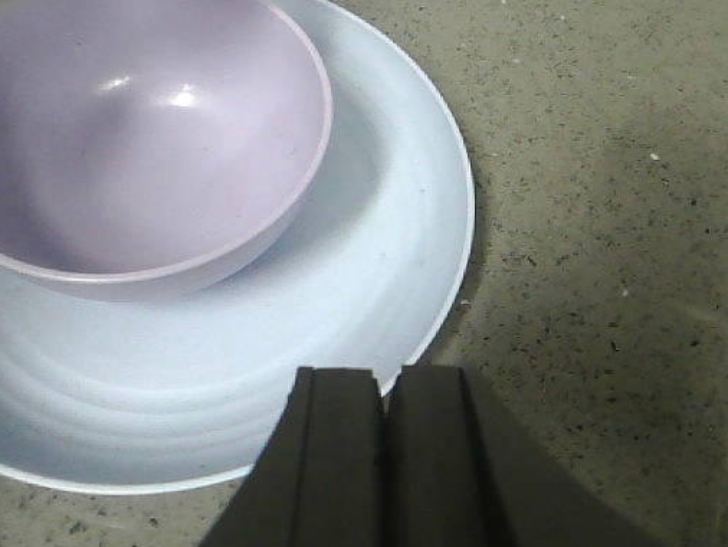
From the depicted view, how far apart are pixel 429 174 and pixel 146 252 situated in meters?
0.114

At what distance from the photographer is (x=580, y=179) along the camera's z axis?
31.4 cm

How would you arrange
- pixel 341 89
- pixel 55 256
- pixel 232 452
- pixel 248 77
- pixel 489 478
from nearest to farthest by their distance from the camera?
pixel 489 478 < pixel 232 452 < pixel 55 256 < pixel 248 77 < pixel 341 89

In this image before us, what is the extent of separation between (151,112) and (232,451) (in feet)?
0.471

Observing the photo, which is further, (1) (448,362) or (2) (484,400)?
(1) (448,362)

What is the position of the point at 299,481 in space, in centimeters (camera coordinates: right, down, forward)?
(-0.7, 2.4, 8.4)

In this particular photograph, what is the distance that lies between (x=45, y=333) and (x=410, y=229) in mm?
136

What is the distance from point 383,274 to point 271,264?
43 mm

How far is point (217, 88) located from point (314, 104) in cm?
5.8

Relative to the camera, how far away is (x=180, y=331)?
25.8 centimetres

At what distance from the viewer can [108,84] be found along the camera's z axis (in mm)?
285

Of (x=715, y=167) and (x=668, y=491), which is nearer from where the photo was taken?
(x=668, y=491)

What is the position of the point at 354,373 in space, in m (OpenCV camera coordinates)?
(-0.001, 0.015, 0.106)

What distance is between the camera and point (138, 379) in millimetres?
249

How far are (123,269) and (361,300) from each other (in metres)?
0.087

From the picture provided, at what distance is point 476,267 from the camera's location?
0.943ft

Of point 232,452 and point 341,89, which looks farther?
point 341,89

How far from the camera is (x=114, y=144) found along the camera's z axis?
28.5 centimetres

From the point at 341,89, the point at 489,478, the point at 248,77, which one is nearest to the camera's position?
the point at 489,478

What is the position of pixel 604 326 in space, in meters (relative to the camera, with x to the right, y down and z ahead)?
(0.095, 0.021, 0.281)

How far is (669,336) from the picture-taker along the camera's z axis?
0.282 m

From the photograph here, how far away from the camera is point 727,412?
26.9 cm

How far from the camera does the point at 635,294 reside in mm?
289
